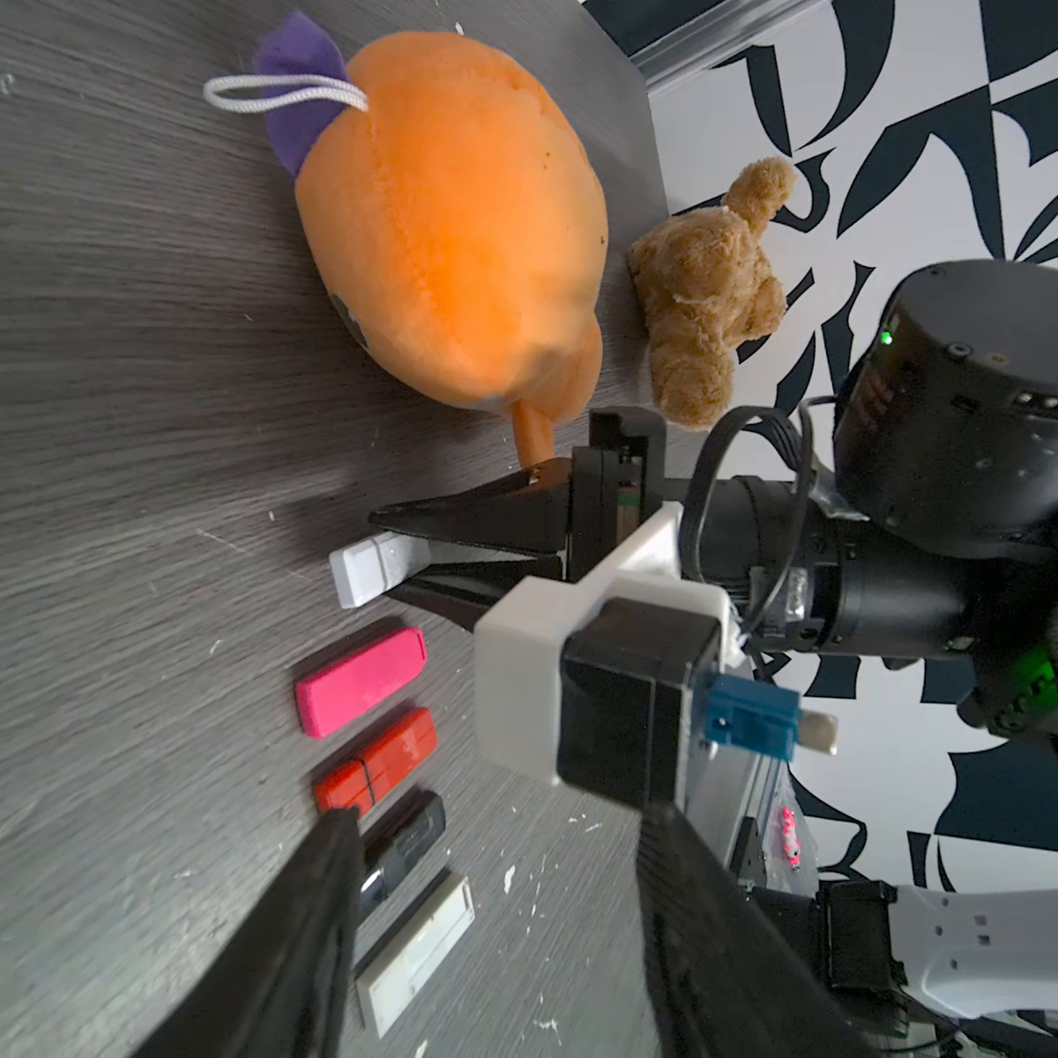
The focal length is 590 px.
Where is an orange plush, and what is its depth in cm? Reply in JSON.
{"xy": [453, 229], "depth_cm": 17.1}
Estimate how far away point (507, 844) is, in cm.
28.1
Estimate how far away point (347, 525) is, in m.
0.23
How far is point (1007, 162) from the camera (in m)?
0.56
